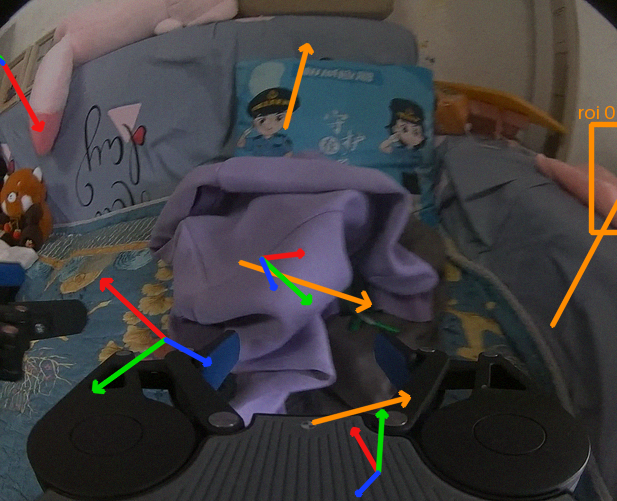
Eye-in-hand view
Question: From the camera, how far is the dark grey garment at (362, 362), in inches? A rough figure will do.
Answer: Approximately 9 inches.

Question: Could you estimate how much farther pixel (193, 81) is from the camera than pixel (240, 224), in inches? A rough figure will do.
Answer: Estimated 10 inches.

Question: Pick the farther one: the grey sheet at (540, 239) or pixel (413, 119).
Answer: Looks like pixel (413, 119).

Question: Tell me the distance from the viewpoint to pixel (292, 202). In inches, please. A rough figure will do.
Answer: The depth is 8 inches.

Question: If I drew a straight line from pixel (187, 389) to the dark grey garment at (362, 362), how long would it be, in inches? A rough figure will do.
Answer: I'd say 8 inches.

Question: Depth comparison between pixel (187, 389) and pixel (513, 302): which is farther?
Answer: Pixel (513, 302), by depth.

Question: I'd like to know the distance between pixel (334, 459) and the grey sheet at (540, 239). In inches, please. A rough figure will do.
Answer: Approximately 15 inches.

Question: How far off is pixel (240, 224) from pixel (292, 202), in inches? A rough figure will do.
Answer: I'd say 2 inches.

